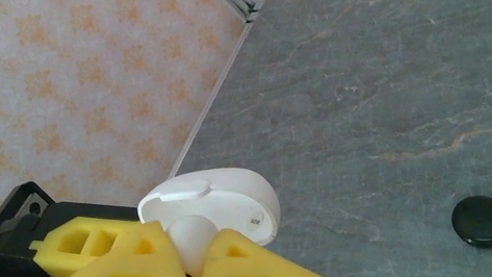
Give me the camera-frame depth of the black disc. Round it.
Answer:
15 inches
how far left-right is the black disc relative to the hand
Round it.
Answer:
10 inches to the right
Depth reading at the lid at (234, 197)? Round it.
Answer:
4 inches
